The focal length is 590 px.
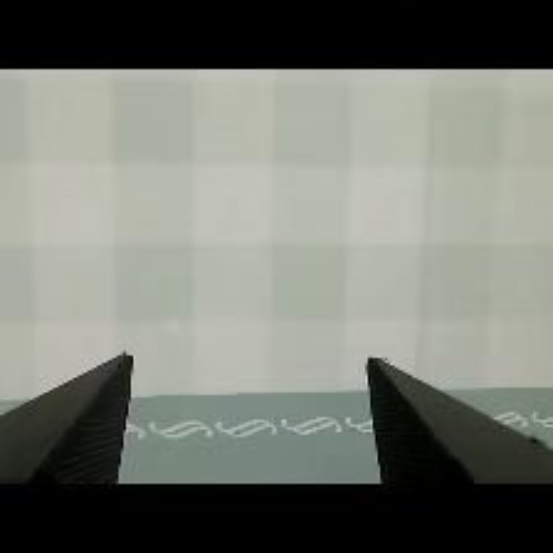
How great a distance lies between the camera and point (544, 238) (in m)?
0.32

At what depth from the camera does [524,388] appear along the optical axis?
12.97 inches

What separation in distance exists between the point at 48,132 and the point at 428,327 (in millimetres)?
218

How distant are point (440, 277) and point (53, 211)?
202mm

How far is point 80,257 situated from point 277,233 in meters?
0.10

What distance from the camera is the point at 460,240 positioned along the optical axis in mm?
314

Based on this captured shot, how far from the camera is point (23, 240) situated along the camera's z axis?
0.29m

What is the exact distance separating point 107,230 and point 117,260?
0.051 feet

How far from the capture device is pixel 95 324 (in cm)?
30.1

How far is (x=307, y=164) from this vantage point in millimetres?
300

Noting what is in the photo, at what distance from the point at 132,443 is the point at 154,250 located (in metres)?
0.10

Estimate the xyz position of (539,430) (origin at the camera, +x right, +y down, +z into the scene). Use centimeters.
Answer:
(15.9, 8.2, 33.4)

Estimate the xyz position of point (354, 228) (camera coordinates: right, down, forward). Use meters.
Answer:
(0.050, -0.030, 0.307)

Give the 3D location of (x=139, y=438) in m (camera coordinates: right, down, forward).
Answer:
(-0.062, 0.080, 0.311)

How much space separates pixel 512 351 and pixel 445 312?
45 millimetres

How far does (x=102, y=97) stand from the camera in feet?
0.94

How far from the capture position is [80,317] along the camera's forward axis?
29.9 centimetres

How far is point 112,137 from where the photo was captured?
0.947 ft
